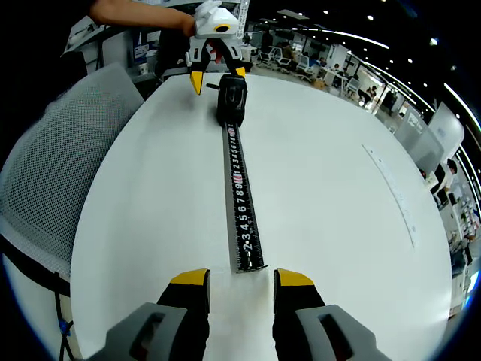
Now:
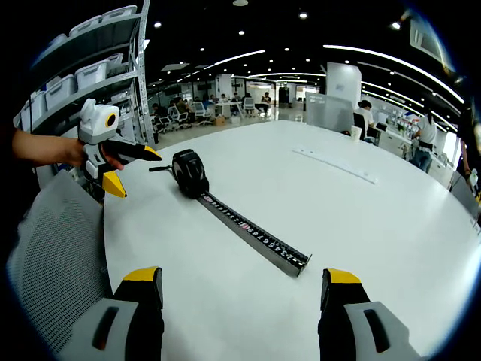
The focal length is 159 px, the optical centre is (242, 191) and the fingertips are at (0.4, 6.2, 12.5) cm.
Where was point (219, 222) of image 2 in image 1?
[221, 159]
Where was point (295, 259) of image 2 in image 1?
[250, 253]
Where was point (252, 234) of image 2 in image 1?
[236, 191]
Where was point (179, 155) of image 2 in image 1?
[226, 77]
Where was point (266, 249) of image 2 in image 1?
[232, 219]
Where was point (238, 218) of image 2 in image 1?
[240, 166]
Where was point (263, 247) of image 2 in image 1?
[232, 214]
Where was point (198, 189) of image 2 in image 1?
[227, 117]
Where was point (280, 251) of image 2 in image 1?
[244, 232]
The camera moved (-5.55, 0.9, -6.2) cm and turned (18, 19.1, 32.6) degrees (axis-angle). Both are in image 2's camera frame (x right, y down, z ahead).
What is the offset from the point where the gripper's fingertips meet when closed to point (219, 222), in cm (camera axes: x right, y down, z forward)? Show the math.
Same point in image 1: (221, 159)
Lens distortion: small
Without the rotation = (221, 159) rotated by (-18, -19.1, -32.6) degrees = (163, 241)
Parallax in x = 163 - 219 = -56 px
Pixels from centre = 163 - 242 = -79 px
Depth = (focal length × move right - pixels from centre × move ahead) / parallax = (159 × (-5.55) - (-79) × (-6.2)) / (-56) = (-882.45 - 489.8) / (-56) = -1372.25 / (-56) = 24.5 cm
Right of the camera ≈ -3.6 cm
Down from the camera ≈ 5.0 cm
Offset = (right, down, depth) - fingertips = (-3.6, 5.0, 24.5) - (0.4, 6.2, 12.5) = (-4.0, -1.2, 12.0) cm
If I closed now, would that point be between the fingertips? no
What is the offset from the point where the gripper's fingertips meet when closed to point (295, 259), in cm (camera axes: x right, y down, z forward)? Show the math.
Same point in image 1: (250, 253)
Lens distortion: too large to triangulate
Estimated depth ≈ 17.0 cm
Right of the camera ≈ 6.3 cm
Down from the camera ≈ 8.1 cm
Offset = (right, down, depth) - fingertips = (6.3, 8.1, 17.0) - (0.4, 6.2, 12.5) = (5.9, 1.9, 4.5) cm
If I closed now, would that point be between the fingertips? no
